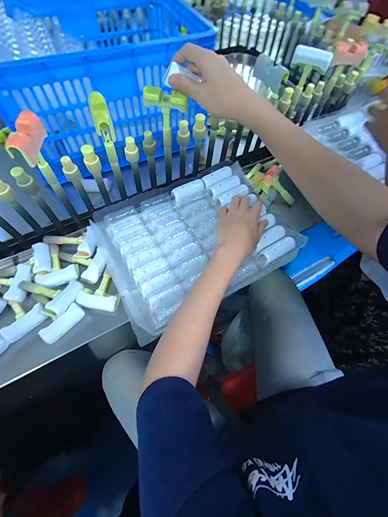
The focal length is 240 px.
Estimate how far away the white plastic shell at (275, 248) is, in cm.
47.0
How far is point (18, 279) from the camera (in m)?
0.45
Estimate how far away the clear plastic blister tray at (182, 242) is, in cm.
49.7
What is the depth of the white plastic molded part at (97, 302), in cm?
44.9
